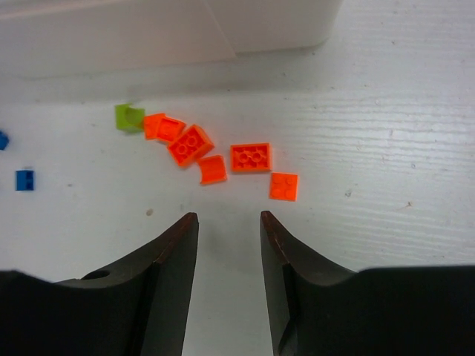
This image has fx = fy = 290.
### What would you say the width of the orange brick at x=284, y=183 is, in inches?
roughly 0.6 in

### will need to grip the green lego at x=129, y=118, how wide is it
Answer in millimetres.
I'd estimate 18 mm.

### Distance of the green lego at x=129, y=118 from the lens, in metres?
Close to 0.196 m.

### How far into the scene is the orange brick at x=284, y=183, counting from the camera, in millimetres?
I'd say 177 mm.

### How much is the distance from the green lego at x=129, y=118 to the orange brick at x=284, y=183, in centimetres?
Roughly 11.1 cm.

